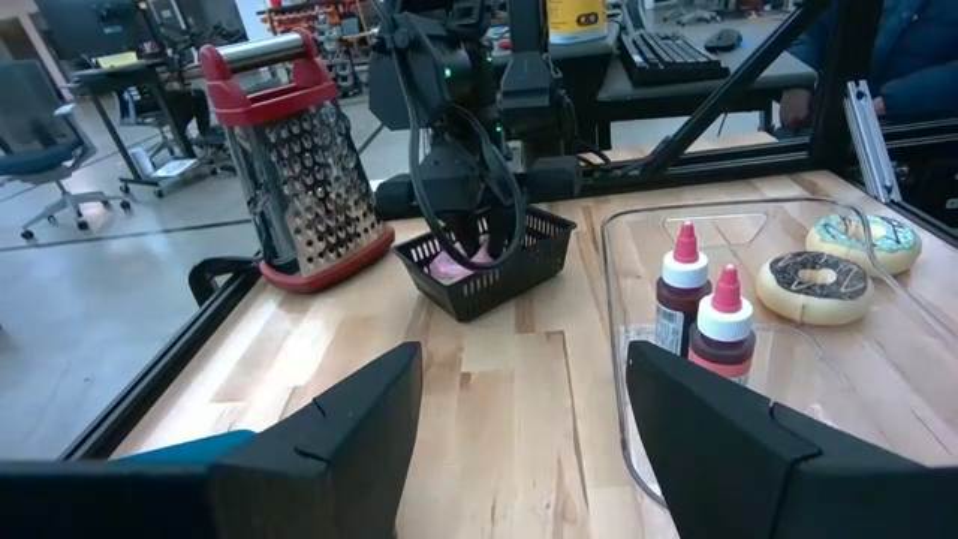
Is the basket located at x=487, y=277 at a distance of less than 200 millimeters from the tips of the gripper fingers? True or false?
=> false
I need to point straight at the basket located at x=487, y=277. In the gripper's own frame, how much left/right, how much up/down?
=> left: 8 millimeters, then down: 99 millimeters
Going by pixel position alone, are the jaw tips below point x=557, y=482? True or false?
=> false
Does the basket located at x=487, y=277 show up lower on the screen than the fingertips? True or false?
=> false
